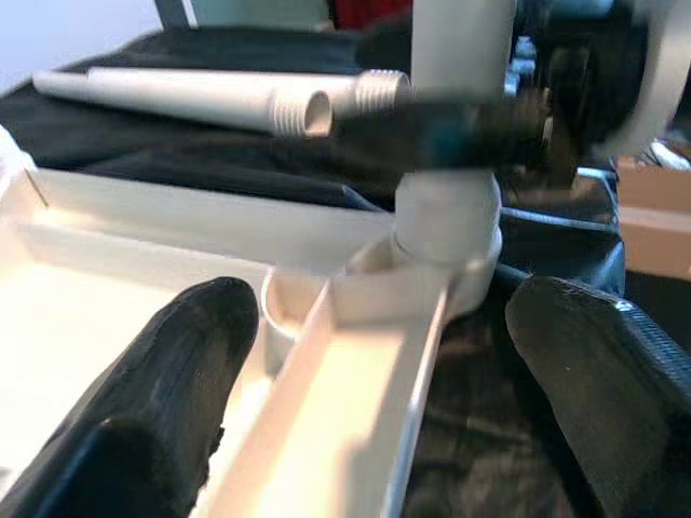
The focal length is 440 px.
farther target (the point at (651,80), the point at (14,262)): The point at (14,262)
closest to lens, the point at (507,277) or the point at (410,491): The point at (410,491)
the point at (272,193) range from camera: 0.31 metres
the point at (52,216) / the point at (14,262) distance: 0.07 metres
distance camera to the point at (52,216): 0.31 metres
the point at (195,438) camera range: 0.07 metres
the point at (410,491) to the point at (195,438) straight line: 0.12 metres
